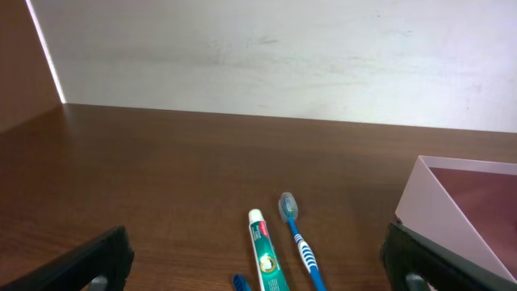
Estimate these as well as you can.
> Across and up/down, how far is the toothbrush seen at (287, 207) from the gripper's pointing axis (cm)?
right: 3.7, down: 14.1
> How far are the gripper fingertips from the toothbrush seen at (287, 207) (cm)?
24.1
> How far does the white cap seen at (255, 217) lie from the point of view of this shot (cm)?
31.0
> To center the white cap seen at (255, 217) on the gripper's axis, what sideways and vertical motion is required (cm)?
left: 0.4, down: 13.9
